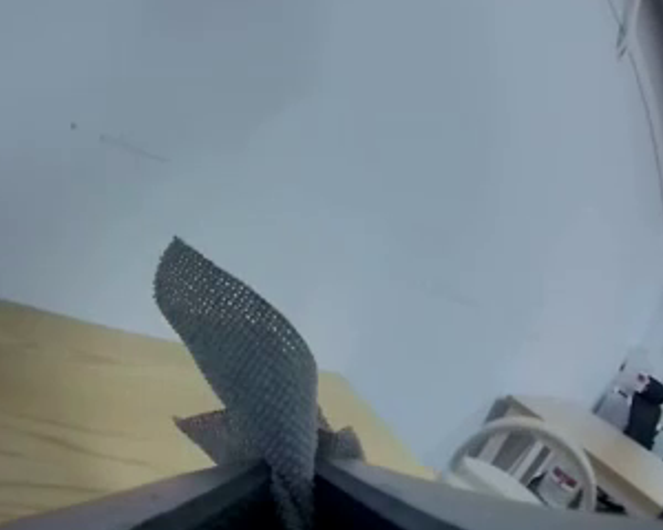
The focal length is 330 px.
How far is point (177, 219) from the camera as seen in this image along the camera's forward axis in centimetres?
40.8

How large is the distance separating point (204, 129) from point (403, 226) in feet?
1.24

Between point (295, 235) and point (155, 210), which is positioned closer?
point (155, 210)

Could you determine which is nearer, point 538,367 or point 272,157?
point 272,157

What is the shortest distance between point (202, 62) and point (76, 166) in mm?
202

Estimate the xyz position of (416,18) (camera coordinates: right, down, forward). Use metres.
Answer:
(0.152, -0.414, 0.498)

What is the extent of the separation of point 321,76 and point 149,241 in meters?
0.34

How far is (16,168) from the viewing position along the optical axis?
0.28 m

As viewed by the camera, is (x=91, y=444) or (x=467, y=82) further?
(x=467, y=82)

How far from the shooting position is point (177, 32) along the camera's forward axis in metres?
0.34

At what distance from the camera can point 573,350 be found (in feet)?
4.33

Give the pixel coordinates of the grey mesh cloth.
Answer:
(253, 367)

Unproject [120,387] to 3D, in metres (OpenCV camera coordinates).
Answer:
(-0.224, 0.130, 0.296)

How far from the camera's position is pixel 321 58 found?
44.3 cm

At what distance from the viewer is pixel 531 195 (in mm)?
799

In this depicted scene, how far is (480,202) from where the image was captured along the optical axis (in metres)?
0.70

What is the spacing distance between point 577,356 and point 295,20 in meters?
1.74

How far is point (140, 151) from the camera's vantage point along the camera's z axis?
14.18 inches
